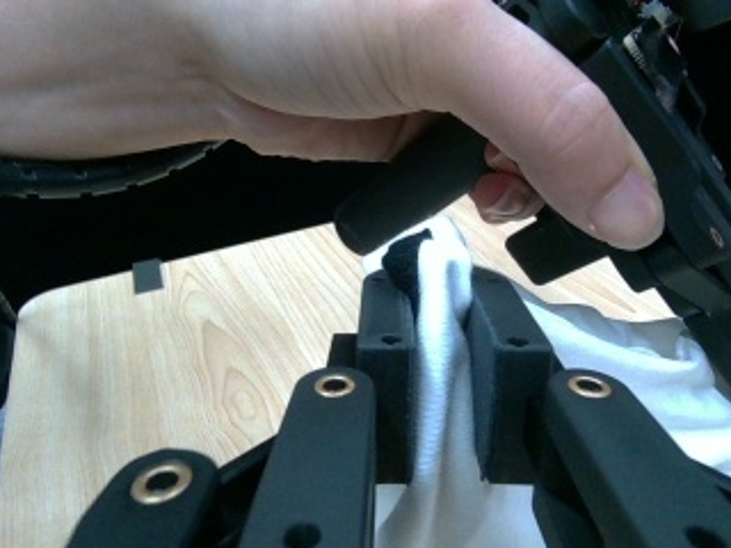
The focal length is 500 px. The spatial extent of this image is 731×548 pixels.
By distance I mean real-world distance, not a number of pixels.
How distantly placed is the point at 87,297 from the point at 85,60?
1.051 feet

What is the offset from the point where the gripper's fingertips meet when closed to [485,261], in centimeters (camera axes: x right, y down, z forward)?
(9.0, -1.7, 31.2)

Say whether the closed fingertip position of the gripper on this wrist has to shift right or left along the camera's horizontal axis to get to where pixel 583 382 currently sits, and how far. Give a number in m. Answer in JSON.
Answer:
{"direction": "right", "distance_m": 0.018}

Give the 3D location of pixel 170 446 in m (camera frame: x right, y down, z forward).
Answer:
(-0.105, 0.093, 0.272)

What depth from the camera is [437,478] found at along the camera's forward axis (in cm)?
8.2

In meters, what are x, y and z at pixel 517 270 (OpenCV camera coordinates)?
(0.128, -0.003, 0.411)

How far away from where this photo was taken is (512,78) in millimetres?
92

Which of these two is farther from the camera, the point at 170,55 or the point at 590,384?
the point at 170,55

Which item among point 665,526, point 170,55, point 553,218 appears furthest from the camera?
point 553,218

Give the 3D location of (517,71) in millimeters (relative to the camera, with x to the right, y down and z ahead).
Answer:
(28, -38, 91)

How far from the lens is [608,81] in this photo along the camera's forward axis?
9.8 centimetres

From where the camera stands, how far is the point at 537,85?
0.09 metres

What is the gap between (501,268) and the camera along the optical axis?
41.4cm

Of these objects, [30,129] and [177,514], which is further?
[30,129]

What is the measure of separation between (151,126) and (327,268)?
11.53 inches

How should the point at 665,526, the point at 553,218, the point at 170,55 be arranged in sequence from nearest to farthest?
the point at 665,526 < the point at 170,55 < the point at 553,218

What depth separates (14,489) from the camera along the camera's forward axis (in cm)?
25.4

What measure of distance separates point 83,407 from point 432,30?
299mm

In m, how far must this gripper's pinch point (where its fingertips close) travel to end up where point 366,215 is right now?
0.06

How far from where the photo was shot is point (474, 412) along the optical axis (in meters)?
0.09

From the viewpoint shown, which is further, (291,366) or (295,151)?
(291,366)

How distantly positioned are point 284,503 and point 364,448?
0.038 ft

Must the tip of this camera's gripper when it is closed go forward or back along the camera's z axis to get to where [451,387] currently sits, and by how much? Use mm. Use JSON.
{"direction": "back", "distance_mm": 26}

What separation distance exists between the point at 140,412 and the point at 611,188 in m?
0.28

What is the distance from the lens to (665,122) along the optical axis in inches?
3.87

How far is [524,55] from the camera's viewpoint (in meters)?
0.09

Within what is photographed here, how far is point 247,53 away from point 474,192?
7.3 cm
